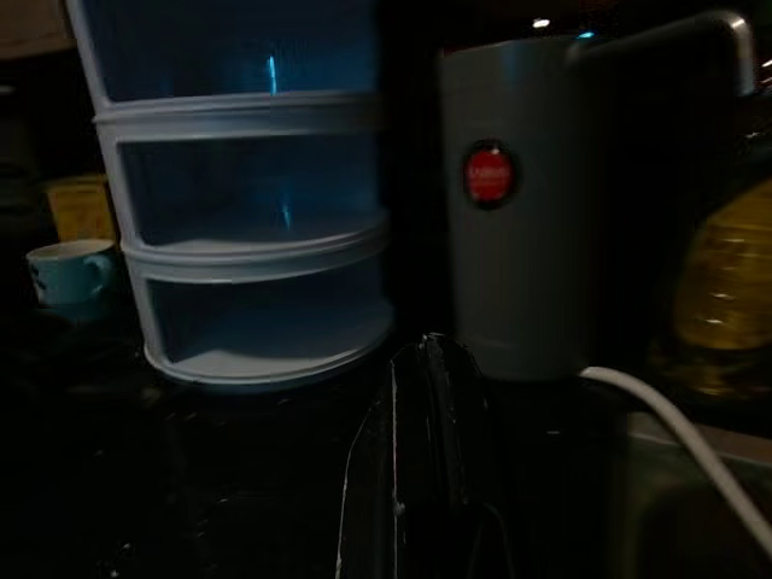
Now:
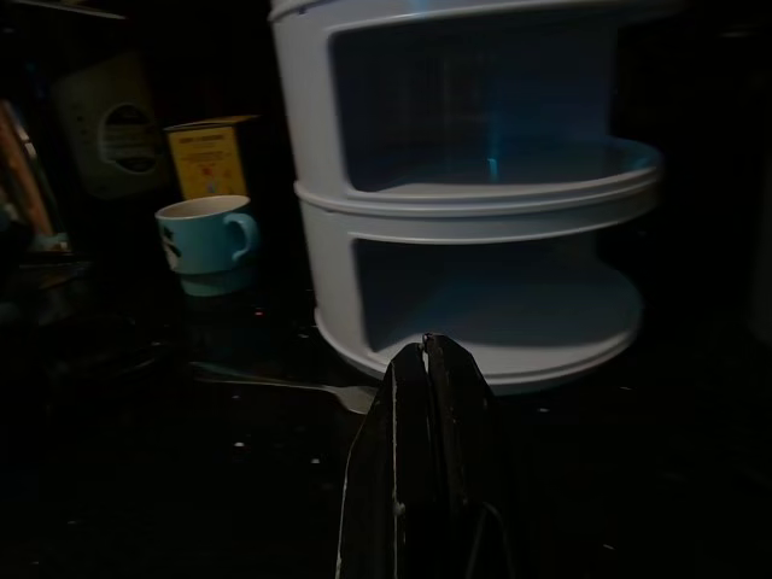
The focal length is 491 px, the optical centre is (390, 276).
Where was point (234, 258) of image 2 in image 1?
[94, 292]
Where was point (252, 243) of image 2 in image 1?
[108, 280]
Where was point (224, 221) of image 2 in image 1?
[85, 262]
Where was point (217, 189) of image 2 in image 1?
[89, 234]
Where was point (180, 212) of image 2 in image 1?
[48, 254]
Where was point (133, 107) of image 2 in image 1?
[15, 164]
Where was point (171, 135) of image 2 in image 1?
[49, 188]
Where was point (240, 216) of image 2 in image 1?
[99, 258]
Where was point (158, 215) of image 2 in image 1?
[28, 255]
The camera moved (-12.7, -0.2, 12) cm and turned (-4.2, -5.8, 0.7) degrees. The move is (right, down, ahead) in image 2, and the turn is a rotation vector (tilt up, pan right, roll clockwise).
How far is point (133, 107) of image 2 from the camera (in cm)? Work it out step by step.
Match in image 1: (15, 164)
Lens distortion: small
Without the rotation = (15, 164) rotated by (4.2, 5.8, -0.7) degrees = (81, 139)
Disparity in x = 81 - 133 = -52 px
Pixels from centre = 81 - 390 = -309 px
Depth = (focal length · move right - pixels from centre · move ahead) / disparity = (491 · (-12.7) - (-309) · 12) / (-52) = (-6235.7 - (-3708)) / (-52) = -2527.7 / (-52) = 48.6 cm
